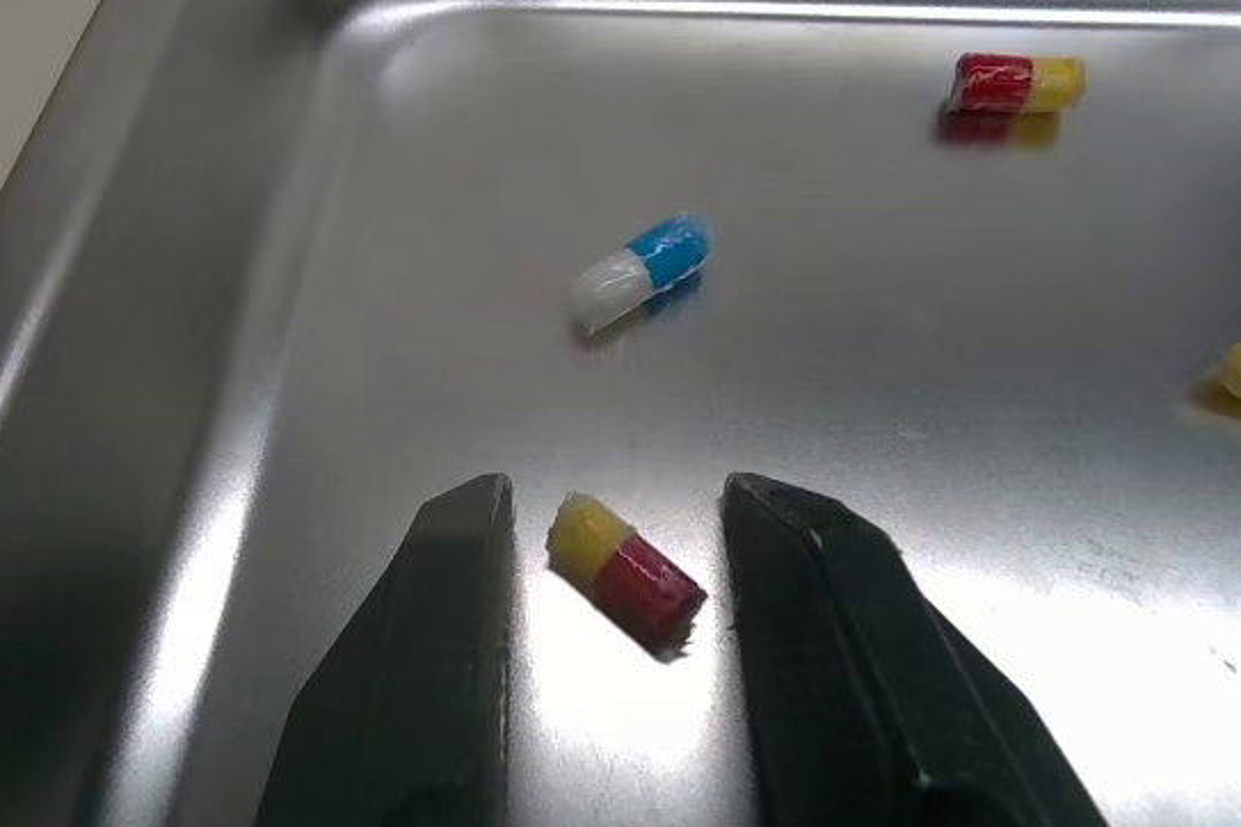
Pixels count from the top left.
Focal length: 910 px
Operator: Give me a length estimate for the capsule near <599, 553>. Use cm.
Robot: 1.9
